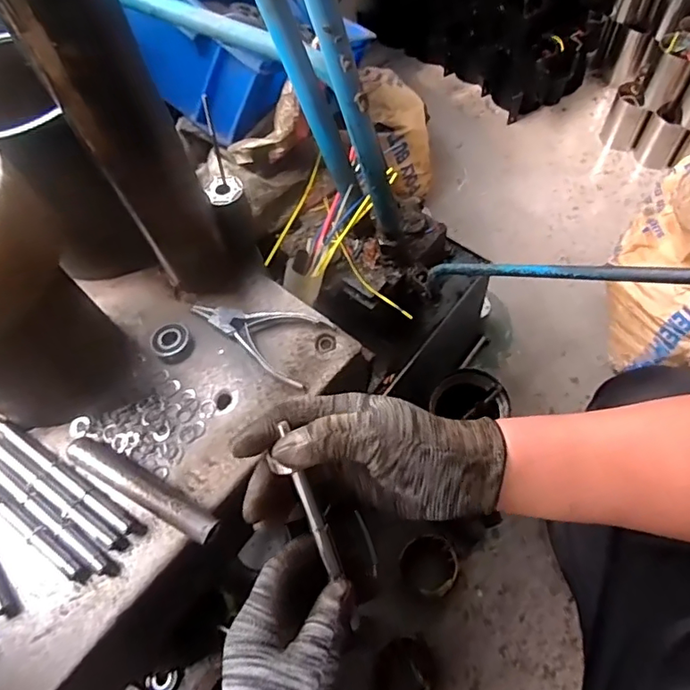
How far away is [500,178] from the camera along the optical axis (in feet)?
3.82

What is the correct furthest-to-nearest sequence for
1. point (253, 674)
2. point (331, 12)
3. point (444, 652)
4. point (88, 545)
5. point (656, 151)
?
1. point (656, 151)
2. point (444, 652)
3. point (88, 545)
4. point (331, 12)
5. point (253, 674)

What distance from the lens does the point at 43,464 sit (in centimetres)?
48.4

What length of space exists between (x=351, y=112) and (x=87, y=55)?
8.63 inches

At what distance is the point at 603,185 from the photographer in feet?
3.64

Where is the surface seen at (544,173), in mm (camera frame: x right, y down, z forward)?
(471, -407, 1171)

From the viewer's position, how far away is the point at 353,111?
47.4 centimetres

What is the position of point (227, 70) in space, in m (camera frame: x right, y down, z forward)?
(-0.146, -0.353, 0.678)

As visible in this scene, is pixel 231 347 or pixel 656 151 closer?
pixel 231 347

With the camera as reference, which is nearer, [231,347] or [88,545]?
[88,545]

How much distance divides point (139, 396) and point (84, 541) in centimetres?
11.9

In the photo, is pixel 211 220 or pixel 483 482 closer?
pixel 483 482

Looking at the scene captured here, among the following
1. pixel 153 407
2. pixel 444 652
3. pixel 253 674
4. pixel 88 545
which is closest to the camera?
pixel 253 674

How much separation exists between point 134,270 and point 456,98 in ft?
3.40

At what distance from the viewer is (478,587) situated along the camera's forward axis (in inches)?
31.95

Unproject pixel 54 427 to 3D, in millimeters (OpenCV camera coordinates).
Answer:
(-247, 67, 516)

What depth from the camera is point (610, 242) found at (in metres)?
1.05

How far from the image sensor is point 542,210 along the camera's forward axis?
1.12m

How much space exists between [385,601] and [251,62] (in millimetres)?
762

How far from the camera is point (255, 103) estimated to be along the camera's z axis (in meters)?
0.70

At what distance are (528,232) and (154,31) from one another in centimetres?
76.9

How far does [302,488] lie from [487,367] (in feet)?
2.19

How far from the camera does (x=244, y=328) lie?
0.52 metres
